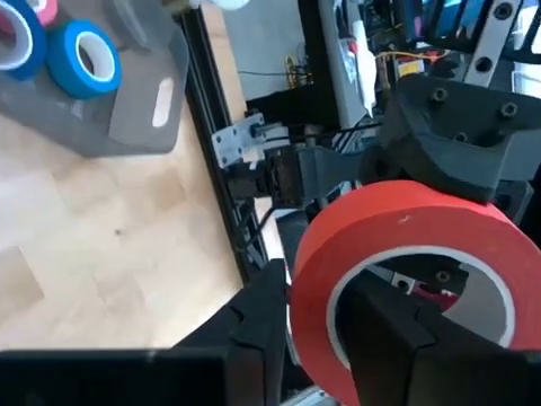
Any grey tray in view?
Yep
Which is nearest the camera out of the spot at pixel x=514, y=337 and the spot at pixel x=251, y=364?
The spot at pixel x=251, y=364
